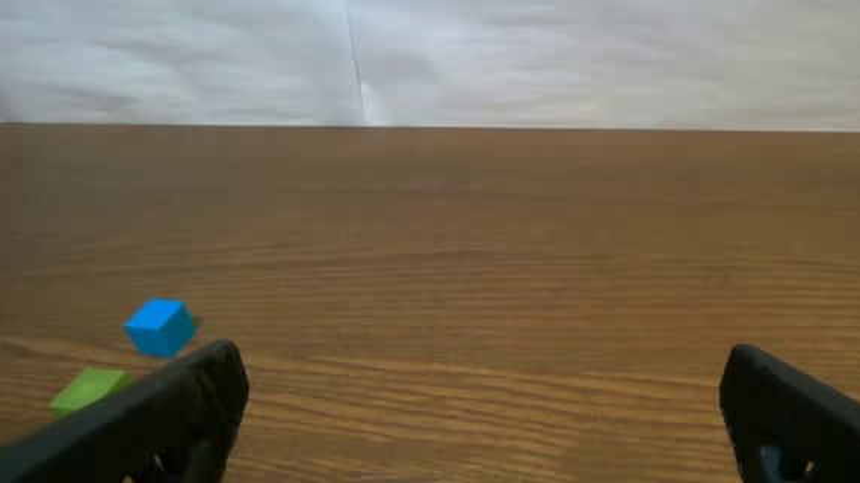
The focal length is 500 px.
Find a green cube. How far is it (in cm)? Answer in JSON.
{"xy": [97, 382], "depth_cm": 28.0}
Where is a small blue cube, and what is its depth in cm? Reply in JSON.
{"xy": [160, 329], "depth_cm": 31.9}
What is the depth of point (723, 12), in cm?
52.8
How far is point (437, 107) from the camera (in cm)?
62.9
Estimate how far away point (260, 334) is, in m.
0.34
